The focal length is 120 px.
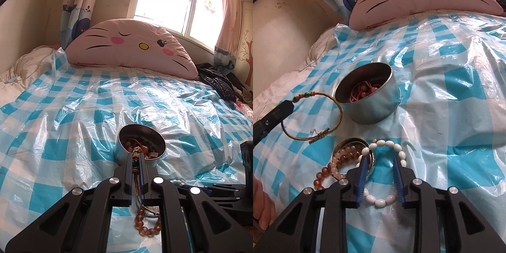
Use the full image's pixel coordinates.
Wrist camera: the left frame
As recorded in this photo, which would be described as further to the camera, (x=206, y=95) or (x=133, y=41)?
(x=133, y=41)

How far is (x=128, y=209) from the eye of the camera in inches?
6.06

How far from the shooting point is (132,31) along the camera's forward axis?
68.3 centimetres

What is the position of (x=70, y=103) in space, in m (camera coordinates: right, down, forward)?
(-0.182, -0.074, 0.355)

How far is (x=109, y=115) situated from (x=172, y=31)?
4.362 feet

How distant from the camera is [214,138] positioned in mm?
307

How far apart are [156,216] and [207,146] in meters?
0.242

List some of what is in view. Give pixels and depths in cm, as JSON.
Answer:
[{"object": "bed", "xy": [76, 125], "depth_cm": 27.3}, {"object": "cat pillow", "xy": [130, 48], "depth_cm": 72.9}, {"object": "metal tin", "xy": [140, 134], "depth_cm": 27.2}]

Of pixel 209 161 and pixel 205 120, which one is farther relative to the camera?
pixel 205 120

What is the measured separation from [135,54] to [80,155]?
2.629 ft

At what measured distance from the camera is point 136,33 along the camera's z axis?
69.1 cm

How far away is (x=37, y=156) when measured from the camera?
184 mm

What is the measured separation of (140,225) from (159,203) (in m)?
0.105

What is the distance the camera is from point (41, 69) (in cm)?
45.1

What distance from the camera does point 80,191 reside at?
0.218 feet

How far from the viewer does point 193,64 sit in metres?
0.831

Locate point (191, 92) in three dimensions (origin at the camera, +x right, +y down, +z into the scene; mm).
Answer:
(395, -207, 633)

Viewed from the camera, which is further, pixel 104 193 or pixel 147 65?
pixel 147 65
